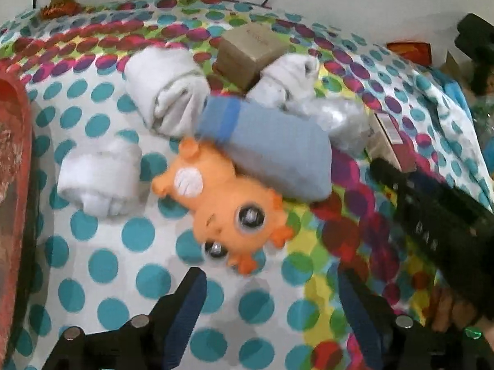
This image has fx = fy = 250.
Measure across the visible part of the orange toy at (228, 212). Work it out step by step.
Real size ≈ 7.4 cm
Opposite edges: (168, 167), (268, 242)
Size in pixels = √((268 − 168)² + (242 − 167)²) = 125 px
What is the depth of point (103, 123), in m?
0.169
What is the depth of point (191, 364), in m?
0.136
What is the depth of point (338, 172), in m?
0.214
